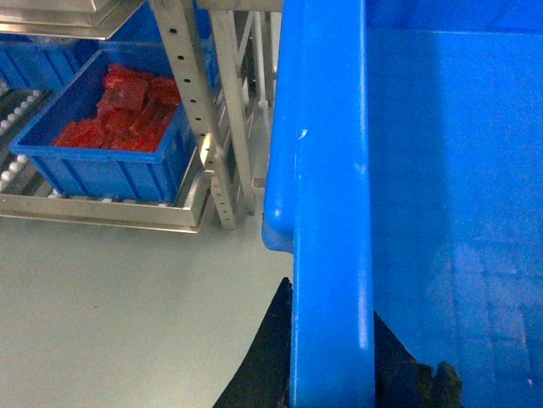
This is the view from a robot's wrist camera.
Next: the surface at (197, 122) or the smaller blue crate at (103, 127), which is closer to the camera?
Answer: It looks like the surface at (197, 122) is nearer.
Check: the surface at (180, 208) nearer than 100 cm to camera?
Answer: yes
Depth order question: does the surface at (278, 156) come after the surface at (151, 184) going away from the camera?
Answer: no
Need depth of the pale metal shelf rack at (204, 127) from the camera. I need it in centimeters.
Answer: About 79.0 cm.
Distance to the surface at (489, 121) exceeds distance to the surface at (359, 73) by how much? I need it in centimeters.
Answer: About 17.4 cm further away.
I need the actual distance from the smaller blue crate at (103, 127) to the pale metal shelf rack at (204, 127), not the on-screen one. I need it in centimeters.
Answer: I get 35.0 cm.
